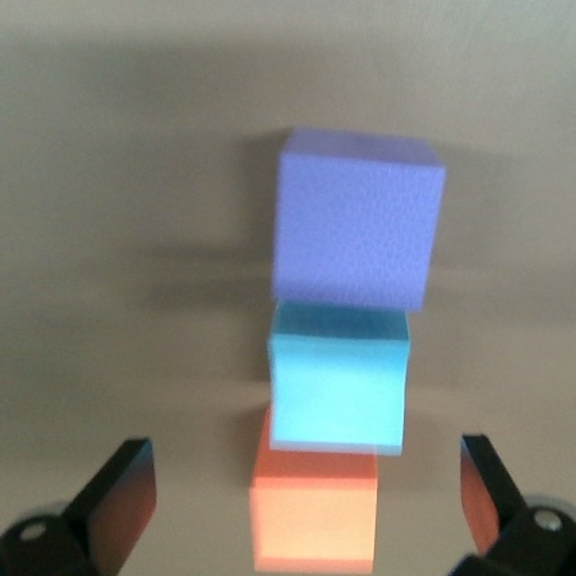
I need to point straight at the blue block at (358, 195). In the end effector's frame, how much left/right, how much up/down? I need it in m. 0.017 right and 0.078 up
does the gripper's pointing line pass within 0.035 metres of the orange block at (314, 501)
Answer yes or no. no
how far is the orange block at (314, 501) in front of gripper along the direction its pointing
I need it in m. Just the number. 0.089
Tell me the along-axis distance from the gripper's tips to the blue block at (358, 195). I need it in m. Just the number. 0.043
